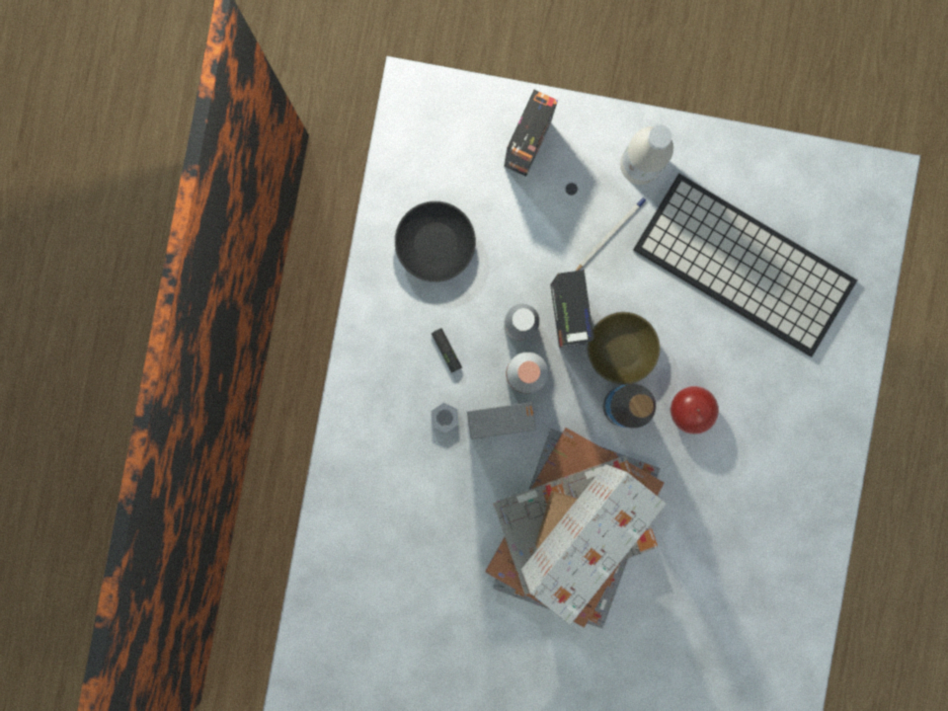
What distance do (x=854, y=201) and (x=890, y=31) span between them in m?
1.09

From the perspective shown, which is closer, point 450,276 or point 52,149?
point 450,276

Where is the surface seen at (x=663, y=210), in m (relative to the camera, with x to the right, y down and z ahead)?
(0.273, -0.209, 2.266)

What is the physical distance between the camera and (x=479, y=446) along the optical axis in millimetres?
2266

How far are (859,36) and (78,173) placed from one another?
162.7cm

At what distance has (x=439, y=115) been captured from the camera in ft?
7.49

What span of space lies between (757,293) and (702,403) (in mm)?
186

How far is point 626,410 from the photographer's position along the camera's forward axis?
2.09m

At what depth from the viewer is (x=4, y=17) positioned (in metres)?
3.22

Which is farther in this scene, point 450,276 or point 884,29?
point 884,29

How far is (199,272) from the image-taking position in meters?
2.28

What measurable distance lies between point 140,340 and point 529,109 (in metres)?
1.35

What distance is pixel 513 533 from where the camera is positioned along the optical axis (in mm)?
2218

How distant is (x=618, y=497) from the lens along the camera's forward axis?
186.0cm

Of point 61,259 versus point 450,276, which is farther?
point 61,259

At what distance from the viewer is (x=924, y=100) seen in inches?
127.10

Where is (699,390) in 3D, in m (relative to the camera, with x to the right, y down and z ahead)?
(0.319, 0.050, 2.220)
